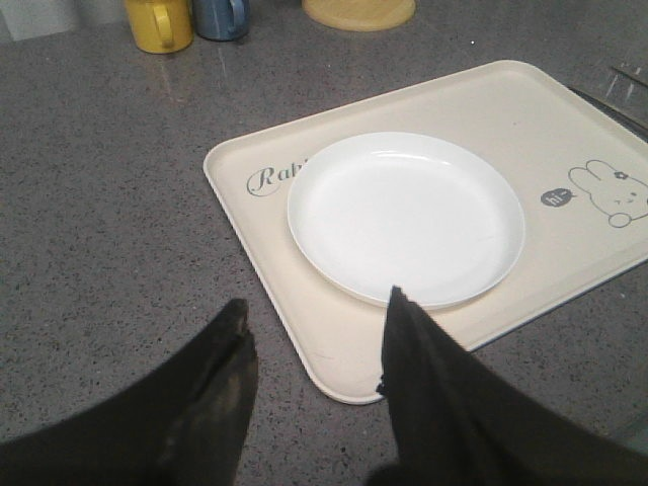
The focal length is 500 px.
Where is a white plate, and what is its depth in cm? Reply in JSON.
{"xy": [392, 208], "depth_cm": 41.0}
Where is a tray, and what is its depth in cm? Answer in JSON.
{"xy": [574, 167], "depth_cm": 45.1}
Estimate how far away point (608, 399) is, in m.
0.310
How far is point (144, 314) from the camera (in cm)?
34.3
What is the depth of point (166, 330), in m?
0.335
